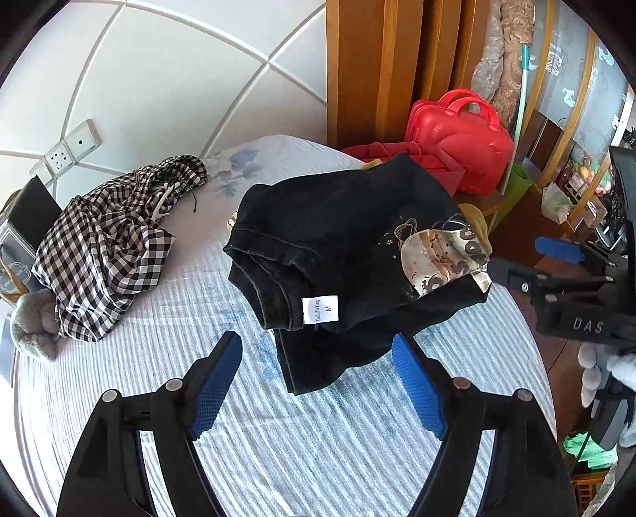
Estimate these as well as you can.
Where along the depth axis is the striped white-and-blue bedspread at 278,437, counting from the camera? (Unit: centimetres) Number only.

16.3

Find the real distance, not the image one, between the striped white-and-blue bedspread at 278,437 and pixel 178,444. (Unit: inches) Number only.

5.8

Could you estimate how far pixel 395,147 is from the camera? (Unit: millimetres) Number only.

489

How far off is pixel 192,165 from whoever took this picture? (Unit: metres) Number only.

0.335

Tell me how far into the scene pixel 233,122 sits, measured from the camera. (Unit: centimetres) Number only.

52.9

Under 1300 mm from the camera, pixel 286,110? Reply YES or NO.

YES.

